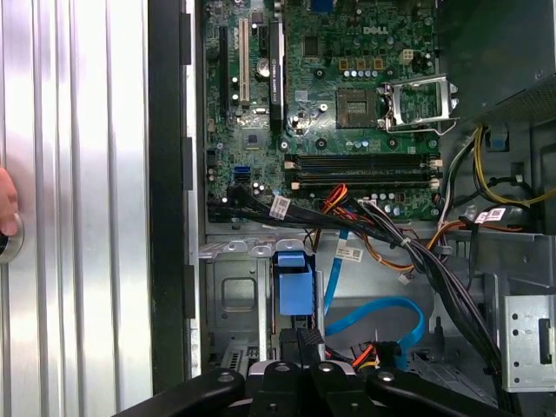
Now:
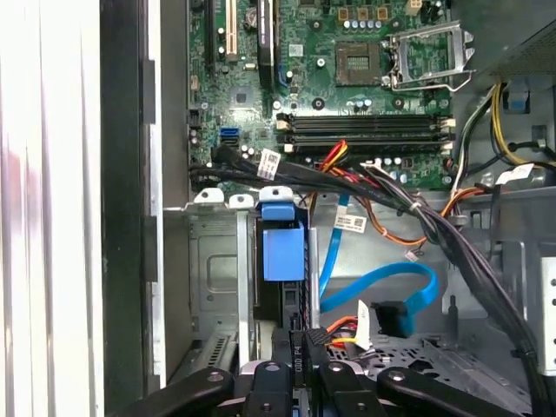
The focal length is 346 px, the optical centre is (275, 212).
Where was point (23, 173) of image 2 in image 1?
[56, 204]
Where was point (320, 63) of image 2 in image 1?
[322, 108]
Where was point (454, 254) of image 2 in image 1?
[438, 285]
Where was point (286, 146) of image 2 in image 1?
[293, 184]
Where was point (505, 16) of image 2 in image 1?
[483, 77]
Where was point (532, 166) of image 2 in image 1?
[506, 207]
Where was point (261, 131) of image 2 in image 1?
[270, 169]
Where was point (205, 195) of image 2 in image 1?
[232, 246]
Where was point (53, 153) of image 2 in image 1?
[82, 186]
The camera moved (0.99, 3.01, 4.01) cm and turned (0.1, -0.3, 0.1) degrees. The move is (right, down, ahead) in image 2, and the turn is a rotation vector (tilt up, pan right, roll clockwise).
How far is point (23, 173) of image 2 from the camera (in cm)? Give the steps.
Match in image 1: (56, 204)
Lens distortion: small
Without the rotation = (56, 204) rotated by (-0.1, 0.3, -0.1) degrees = (59, 205)
Shift in x = 59 - 23 = 36 px
Pixels from centre = 59 - 275 = -216 px
Depth = (focal length · move right - pixels from centre · move ahead) / shift = (346 · 0.99 - (-216) · 4.01) / 36 = (342.54 - (-866.16)) / 36 = 1208.7 / 36 = 33.6 cm
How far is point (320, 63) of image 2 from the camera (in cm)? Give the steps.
Match in image 1: (322, 108)
Lens distortion: small
Without the rotation = (322, 108) rotated by (-0.1, 0.3, -0.1) degrees = (324, 108)
Shift in y = 108 - 63 = 45 px
Pixels from centre = 108 - 212 = -104 px
Depth = (focal length · move down - pixels from centre · move ahead) / shift = (346 · 3.01 - (-104) · 4.01) / 45 = (1041.46 - (-417.04)) / 45 = 1458.5 / 45 = 32.4 cm
